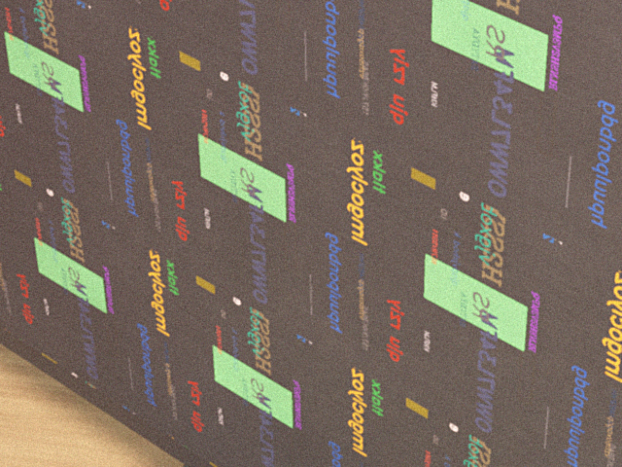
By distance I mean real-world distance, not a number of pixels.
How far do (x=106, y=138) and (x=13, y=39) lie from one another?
48 millimetres

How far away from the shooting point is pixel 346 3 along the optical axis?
51.7 cm

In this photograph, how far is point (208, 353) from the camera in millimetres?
660

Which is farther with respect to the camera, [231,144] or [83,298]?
[83,298]

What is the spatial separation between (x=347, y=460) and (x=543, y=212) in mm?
160

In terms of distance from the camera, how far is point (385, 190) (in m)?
0.547

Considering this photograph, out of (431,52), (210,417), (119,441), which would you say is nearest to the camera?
(431,52)

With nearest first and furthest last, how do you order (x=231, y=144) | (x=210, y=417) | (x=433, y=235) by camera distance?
(x=433, y=235) → (x=231, y=144) → (x=210, y=417)

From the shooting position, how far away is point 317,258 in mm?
587

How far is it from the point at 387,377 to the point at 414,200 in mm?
77

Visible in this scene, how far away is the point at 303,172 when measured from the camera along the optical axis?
57.0cm

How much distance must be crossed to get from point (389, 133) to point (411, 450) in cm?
12.3

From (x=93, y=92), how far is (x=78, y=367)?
145 millimetres

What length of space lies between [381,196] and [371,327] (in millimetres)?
54

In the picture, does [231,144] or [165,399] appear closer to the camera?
[231,144]

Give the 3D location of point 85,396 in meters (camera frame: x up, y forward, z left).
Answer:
(-0.064, 0.740, 0.089)

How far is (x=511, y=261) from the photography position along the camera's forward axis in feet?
1.723

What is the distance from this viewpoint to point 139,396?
0.709m

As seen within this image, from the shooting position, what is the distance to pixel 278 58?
55.0 centimetres

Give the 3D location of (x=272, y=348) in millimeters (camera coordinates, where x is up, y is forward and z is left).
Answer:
(-39, 631, 13)

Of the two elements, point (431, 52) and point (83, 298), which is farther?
point (83, 298)

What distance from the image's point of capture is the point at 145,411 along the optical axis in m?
0.712

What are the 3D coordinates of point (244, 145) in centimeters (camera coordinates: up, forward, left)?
(2.7, 58.3, 2.1)
